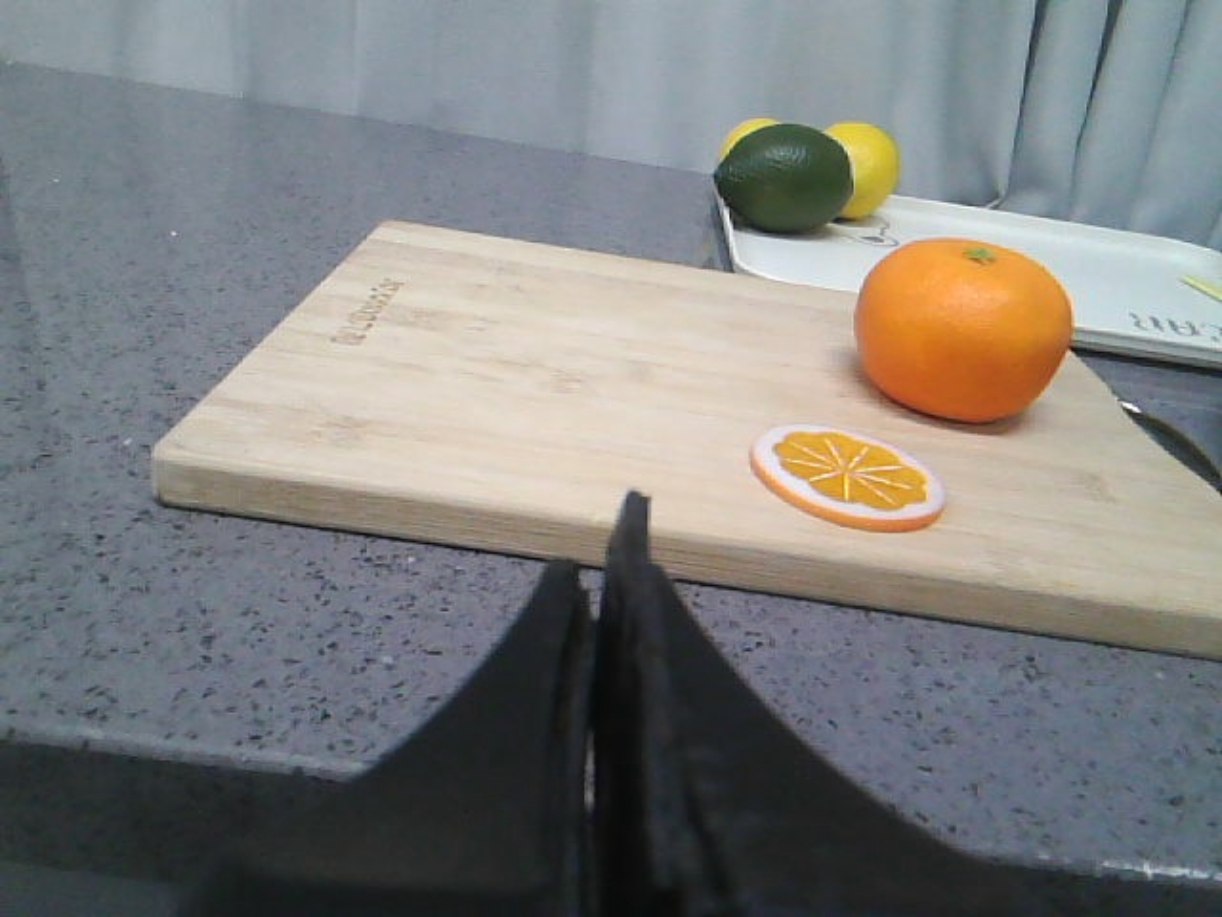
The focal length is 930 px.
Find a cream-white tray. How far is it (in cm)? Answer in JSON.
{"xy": [1135, 306], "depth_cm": 57.4}
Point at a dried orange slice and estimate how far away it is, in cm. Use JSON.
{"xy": [850, 478], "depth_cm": 28.3}
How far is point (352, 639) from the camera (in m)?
0.219
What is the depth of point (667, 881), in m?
0.063
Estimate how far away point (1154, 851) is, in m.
0.196
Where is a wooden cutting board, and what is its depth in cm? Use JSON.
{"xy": [468, 390], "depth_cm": 30.7}
